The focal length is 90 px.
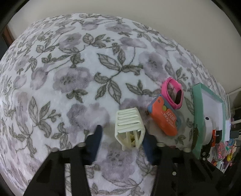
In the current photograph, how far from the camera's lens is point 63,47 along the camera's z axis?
0.157 meters

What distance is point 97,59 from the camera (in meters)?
0.162

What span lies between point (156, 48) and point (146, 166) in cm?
27.0

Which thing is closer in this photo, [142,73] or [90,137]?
[90,137]

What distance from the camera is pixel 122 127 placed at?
0.093 meters

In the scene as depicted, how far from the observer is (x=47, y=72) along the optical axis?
138 mm

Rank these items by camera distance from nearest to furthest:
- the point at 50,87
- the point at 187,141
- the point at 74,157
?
the point at 74,157, the point at 50,87, the point at 187,141

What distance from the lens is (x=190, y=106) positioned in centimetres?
17.7

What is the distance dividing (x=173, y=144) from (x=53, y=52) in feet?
1.077

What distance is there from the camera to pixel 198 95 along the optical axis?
0.546ft

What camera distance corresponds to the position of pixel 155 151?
75mm

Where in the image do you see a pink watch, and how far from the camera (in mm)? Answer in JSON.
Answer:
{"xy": [173, 93], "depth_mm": 173}

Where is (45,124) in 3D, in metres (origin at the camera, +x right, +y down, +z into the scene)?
(-0.126, 0.035, 0.117)

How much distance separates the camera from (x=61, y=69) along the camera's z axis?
144 mm

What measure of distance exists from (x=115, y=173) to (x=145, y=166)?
0.051 m

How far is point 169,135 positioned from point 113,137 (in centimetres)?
9.4

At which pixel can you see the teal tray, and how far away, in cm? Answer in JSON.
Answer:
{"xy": [197, 117], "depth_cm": 15.7}

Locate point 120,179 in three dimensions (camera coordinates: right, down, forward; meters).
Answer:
(0.001, 0.127, 0.117)

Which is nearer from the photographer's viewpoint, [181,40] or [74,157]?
[74,157]
